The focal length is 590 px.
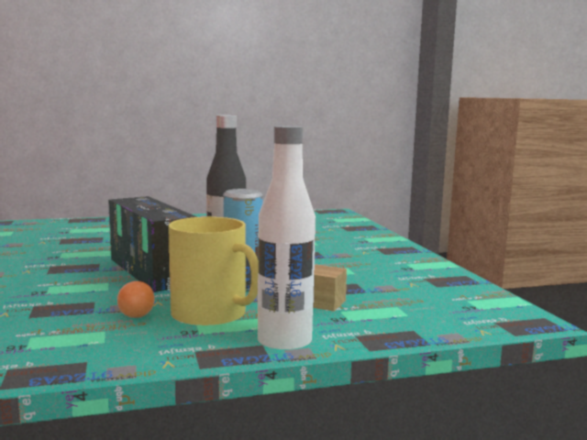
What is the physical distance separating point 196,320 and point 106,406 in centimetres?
16.1

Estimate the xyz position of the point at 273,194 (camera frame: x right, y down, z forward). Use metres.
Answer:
(-0.020, -0.026, 0.607)

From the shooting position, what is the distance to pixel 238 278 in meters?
0.70

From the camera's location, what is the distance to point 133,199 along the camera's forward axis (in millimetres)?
928

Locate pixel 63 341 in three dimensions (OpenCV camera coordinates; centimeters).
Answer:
(-24.6, 13.0, 63.6)

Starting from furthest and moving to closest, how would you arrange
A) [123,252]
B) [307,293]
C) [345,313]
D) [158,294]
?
[123,252]
[158,294]
[345,313]
[307,293]

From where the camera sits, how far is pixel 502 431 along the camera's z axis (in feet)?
5.81

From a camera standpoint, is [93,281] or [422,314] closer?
[422,314]

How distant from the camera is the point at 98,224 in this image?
3.926ft

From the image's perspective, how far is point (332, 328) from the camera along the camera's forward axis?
2.250 ft

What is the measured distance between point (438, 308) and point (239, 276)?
0.26 meters

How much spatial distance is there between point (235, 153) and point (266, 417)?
117.7cm

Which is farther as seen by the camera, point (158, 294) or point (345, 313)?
point (158, 294)

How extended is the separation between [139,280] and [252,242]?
6.95 inches

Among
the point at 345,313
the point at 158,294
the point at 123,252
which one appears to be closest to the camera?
the point at 345,313

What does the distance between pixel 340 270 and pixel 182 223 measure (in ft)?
0.69

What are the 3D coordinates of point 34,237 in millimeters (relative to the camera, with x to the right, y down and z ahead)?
(-468, 32, 1076)

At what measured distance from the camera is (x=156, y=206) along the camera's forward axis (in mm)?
873

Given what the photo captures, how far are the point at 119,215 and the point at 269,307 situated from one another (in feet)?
1.19

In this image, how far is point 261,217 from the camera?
613 mm

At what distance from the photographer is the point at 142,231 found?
807 mm

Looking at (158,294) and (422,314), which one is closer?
(422,314)

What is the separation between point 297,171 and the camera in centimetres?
60.7
